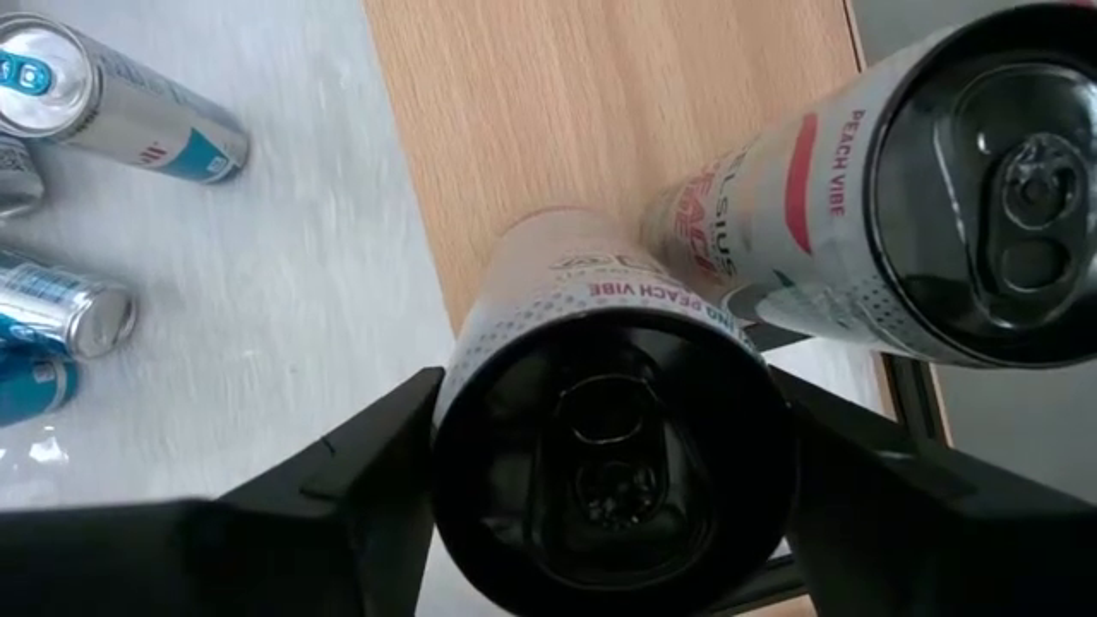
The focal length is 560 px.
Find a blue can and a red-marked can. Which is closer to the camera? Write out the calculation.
Blue can: at (40, 379), depth ≈ 34.2 cm
Red-marked can: at (614, 443), depth ≈ 8.6 cm
Depths: 8.6 < 34.2
Closer to the camera: red-marked can
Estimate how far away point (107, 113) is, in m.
0.249
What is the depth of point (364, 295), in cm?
37.7
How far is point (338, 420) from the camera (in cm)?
38.3
